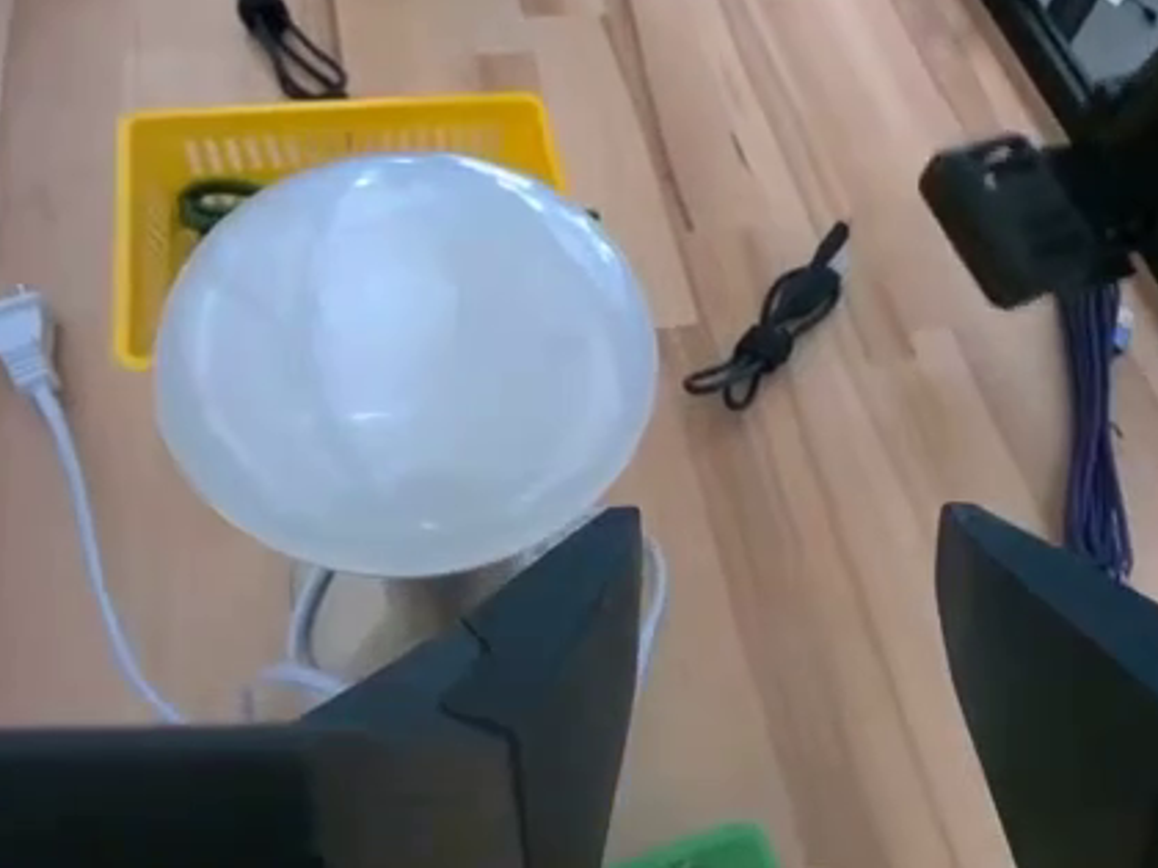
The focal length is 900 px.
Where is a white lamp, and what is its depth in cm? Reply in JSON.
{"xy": [403, 359], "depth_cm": 16.5}
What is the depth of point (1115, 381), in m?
0.427
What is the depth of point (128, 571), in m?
0.293
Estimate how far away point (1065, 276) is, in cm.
29.0
